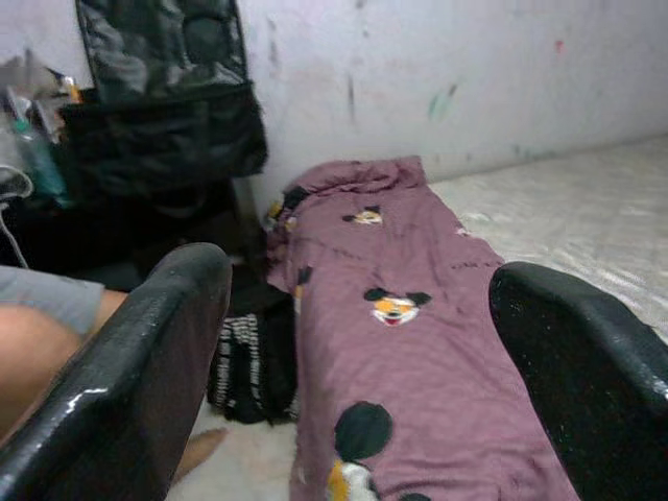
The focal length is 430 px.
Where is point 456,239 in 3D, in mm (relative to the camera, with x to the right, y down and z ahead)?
(279, -27, 990)

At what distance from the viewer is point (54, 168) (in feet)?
3.310

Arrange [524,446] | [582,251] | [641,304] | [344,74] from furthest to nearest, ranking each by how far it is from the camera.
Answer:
[344,74], [582,251], [641,304], [524,446]

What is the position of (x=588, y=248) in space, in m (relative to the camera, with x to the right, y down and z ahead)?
(0.530, -0.005, 0.890)

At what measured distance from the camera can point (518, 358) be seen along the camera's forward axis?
9.0cm

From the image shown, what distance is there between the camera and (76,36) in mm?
1103

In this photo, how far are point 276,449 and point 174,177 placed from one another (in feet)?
2.218

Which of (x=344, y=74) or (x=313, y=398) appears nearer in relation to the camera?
(x=313, y=398)

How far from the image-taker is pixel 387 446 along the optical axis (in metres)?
0.544

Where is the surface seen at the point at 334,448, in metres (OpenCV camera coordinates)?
(-0.003, 0.280, 0.602)

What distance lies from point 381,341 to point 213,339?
659 mm

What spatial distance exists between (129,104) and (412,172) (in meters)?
0.800

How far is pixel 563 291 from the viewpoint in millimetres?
76

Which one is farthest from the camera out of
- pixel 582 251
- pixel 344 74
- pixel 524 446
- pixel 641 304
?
pixel 344 74

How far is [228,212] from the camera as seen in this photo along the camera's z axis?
41.26 inches

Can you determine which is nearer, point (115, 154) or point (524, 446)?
point (524, 446)

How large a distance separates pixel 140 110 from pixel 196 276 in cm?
96.1

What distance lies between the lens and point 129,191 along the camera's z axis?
928mm

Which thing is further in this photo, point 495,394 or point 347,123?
point 347,123

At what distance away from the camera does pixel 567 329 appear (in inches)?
2.85

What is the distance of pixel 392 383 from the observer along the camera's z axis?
0.634m

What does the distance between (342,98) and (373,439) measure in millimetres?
1030

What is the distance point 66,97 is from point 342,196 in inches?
31.27
